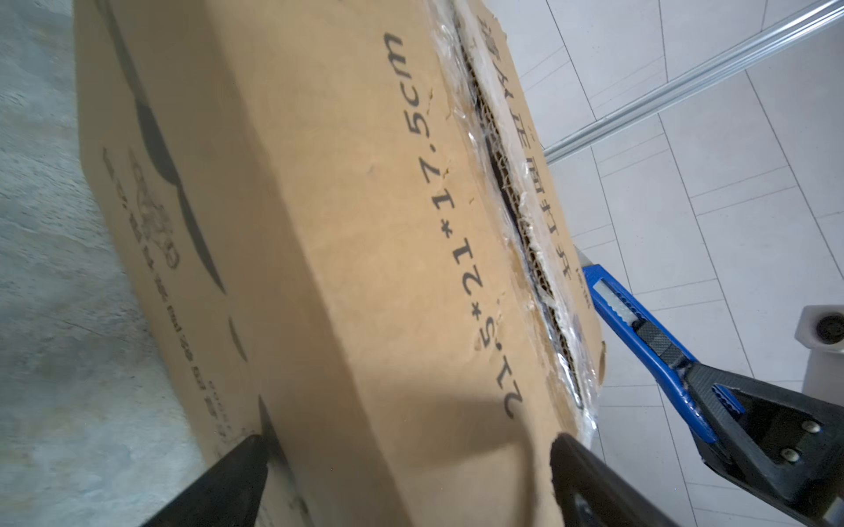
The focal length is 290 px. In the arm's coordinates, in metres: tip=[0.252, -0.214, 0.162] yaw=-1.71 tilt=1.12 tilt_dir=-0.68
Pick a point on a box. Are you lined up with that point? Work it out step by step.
Box: pixel (365, 229)
Spot straight below the gripper: (405, 450)
Offset right in the image ≈ -0.044 m
Offset up in the image ≈ 0.045 m
Image right, in the arm's axes = (cos(yaw), sin(yaw)) = (cos(-1.71), sin(-1.71)) = (-0.139, -0.990)
Image up, in the arm's axes = (-sin(yaw), cos(yaw)) = (0.990, -0.139)
Move = offset right · image right + offset up · image up = -0.044 · (-0.139, -0.990) + 0.045 · (0.990, -0.139) = (0.051, 0.037) m
Target = tip + move = (0.252, -0.214) + (0.051, 0.037) = (0.303, -0.177) m
Length of the move = √(0.051² + 0.037²) = 0.063 m
Lined up (within 0.02 m)? 0.063 ≥ 0.02, so no
